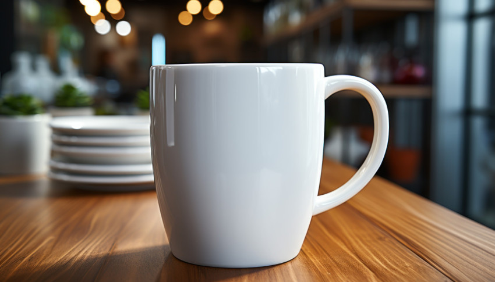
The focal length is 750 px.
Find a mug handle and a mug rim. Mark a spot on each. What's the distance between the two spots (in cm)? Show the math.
Mug handle: pixel (375, 145), depth ≈ 38.9 cm
Mug rim: pixel (241, 65), depth ≈ 35.6 cm
Offset in the image plane ≈ 7.9 cm
Depth offset = 38.9 − 35.6 = 3.3 cm
Straight-line distance = √(offset in the image plane² + depth offset²) = √(7.9² + 3.3²) = 8.6 cm
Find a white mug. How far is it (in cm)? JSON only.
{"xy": [247, 157], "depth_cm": 36.0}
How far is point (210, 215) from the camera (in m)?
0.367
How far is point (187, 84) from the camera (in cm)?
36.2
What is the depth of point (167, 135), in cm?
37.0
